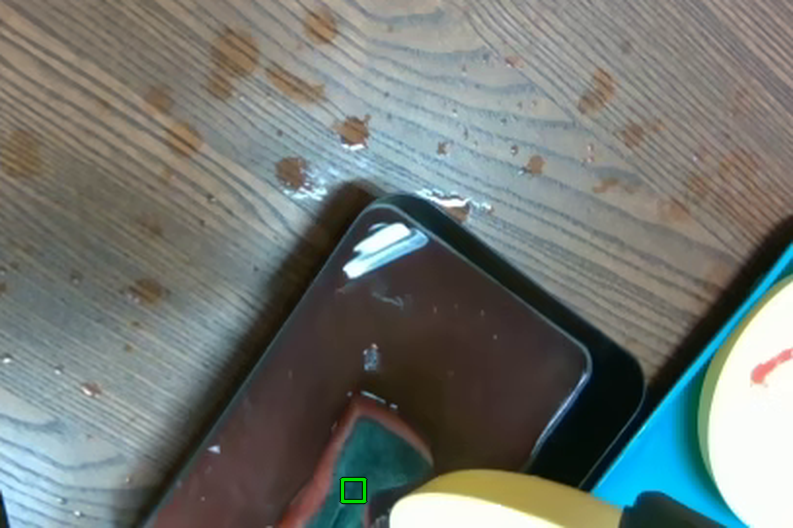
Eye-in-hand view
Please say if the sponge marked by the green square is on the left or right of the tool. right
